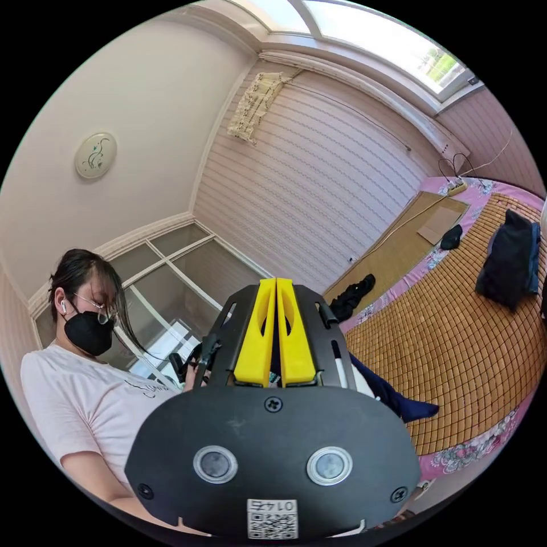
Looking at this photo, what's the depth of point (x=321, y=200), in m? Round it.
around 1.7 meters
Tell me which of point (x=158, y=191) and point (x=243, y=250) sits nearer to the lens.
point (x=158, y=191)
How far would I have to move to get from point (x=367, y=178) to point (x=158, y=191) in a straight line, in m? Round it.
around 2.4 meters
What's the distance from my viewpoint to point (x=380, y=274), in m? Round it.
around 1.2 meters
